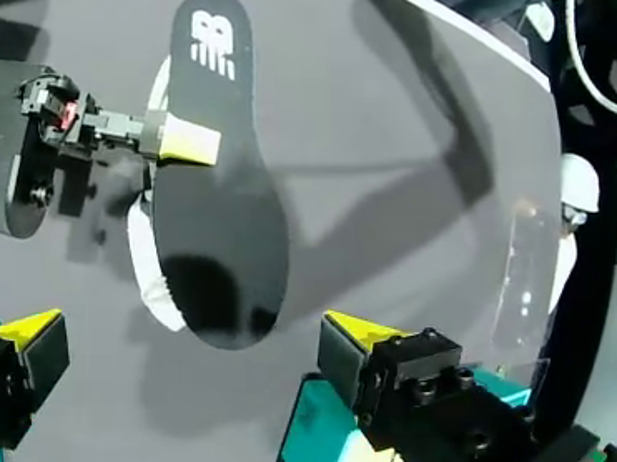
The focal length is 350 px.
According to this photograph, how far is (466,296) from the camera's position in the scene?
1.826ft

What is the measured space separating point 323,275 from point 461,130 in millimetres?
347

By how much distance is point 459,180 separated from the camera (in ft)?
1.792

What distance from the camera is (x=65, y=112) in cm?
15.7

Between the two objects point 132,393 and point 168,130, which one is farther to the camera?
point 132,393

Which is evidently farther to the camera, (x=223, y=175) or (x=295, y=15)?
(x=295, y=15)

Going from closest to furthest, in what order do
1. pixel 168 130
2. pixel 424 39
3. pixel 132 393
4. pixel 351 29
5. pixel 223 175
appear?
pixel 168 130 → pixel 223 175 → pixel 132 393 → pixel 351 29 → pixel 424 39

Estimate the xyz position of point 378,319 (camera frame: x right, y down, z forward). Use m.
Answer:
(0.103, 0.125, 0.485)

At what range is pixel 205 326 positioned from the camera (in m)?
0.225

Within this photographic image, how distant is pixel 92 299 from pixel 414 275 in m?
0.434

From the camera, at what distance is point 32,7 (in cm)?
29.3

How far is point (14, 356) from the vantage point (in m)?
0.054

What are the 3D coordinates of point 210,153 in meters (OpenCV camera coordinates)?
(-0.061, -0.049, 0.213)

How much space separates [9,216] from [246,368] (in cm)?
33.4

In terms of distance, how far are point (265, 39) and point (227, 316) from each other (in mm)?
366

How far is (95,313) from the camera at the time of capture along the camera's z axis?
0.344 meters

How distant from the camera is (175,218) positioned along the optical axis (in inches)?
8.25
